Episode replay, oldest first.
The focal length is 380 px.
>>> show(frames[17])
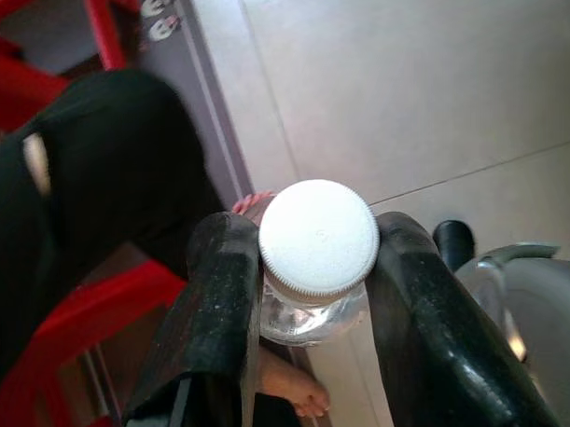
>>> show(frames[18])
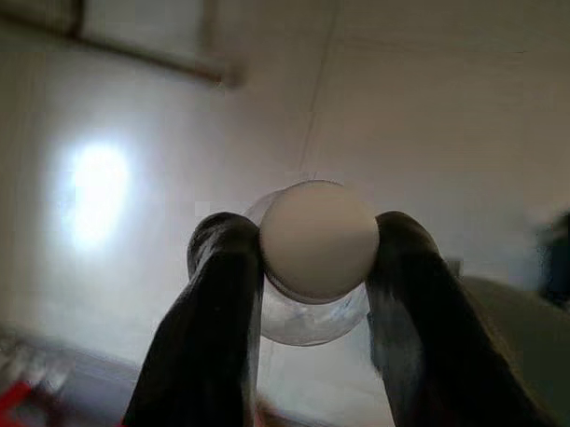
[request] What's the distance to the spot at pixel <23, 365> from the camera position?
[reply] ~85cm
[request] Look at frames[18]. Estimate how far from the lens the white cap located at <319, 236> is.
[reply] ~8cm
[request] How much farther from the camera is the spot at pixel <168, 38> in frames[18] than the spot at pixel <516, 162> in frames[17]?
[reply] 16cm
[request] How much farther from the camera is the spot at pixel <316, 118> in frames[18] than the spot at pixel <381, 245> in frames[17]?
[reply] 57cm
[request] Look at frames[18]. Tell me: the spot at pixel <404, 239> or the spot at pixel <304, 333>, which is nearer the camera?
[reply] The spot at pixel <404, 239>
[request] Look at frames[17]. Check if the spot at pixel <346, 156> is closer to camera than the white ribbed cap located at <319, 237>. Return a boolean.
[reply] False
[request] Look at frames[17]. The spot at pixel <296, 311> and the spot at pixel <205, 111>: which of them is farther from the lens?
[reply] The spot at pixel <205, 111>
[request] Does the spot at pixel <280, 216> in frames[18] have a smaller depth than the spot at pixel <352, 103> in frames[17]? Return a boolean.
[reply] True
